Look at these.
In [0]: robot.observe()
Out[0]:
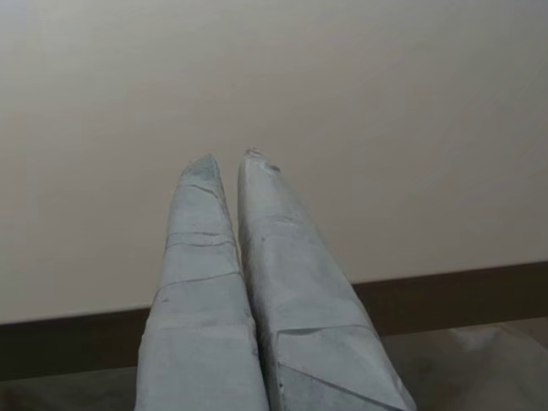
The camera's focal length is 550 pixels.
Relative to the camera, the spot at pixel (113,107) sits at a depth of 0.275 metres.
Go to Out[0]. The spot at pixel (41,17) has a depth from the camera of 0.318 metres.
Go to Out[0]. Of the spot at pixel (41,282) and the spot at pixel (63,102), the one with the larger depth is the spot at pixel (63,102).
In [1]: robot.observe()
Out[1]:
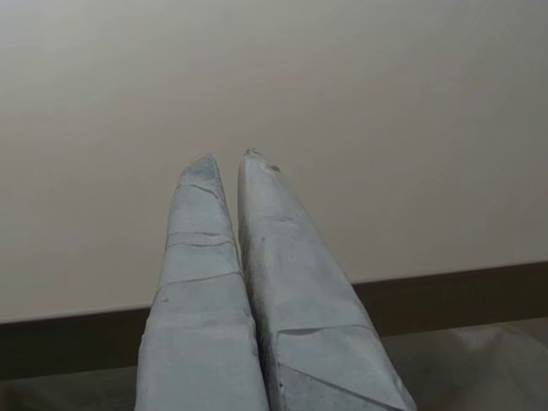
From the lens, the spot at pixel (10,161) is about 0.245 metres away.
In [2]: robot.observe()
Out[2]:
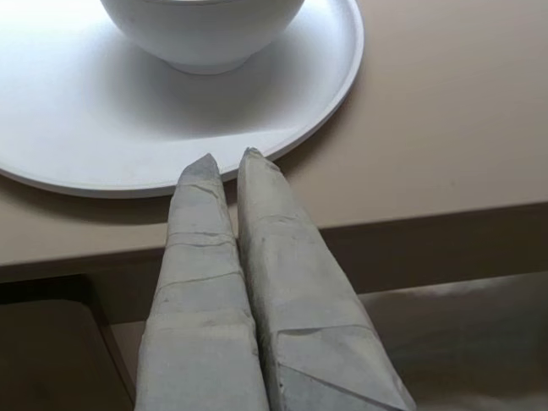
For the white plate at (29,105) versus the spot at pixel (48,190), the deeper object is the white plate at (29,105).
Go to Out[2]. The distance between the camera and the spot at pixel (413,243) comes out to 0.225 metres.
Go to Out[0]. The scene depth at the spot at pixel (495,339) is 0.677 metres.
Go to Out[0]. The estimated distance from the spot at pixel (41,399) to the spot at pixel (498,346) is 0.525 metres.
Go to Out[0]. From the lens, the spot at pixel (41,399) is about 0.572 metres away.
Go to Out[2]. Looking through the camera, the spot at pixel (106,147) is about 0.239 metres away.
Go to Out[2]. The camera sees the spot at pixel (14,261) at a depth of 0.201 metres.
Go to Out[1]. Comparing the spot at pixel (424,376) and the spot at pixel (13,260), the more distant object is the spot at pixel (424,376).
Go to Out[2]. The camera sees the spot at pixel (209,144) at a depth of 0.243 metres.
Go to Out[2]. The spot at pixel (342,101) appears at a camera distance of 0.253 metres.
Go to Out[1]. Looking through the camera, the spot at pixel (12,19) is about 0.313 metres away.
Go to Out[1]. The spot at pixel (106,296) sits 0.208 metres from the camera.
